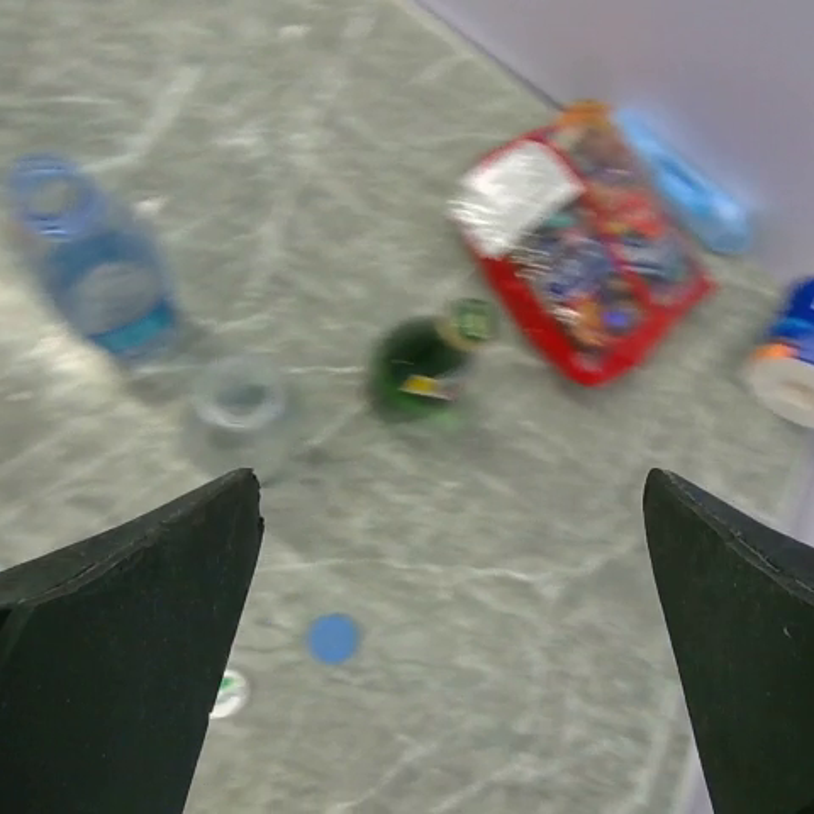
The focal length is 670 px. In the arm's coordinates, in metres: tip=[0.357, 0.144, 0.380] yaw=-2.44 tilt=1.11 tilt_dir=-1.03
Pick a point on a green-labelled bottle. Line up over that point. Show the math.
Green-labelled bottle: at (421, 360)
Going straight down, the gripper lands at: (315, 524)
Offset right in the image ≈ 0.047 m
Offset up in the image ≈ 0.096 m
Image right, in the arm's axes = (cos(yaw), sin(yaw)) = (cos(-2.44), sin(-2.44)) = (-0.764, -0.645)
Image up, in the arm's axes = (-sin(yaw), cos(yaw)) = (0.645, -0.764)
Move = offset right × image right + offset up × image up = 0.047 × (-0.764, -0.645) + 0.096 × (0.645, -0.764) = (0.026, -0.104) m
Target = tip + move = (0.357, 0.144) + (0.026, -0.104) = (0.383, 0.040) m
Length of the move = √(0.026² + (-0.104)²) = 0.107 m
Lined up before moving (within 0.02 m)? 0.107 ≥ 0.02, so no
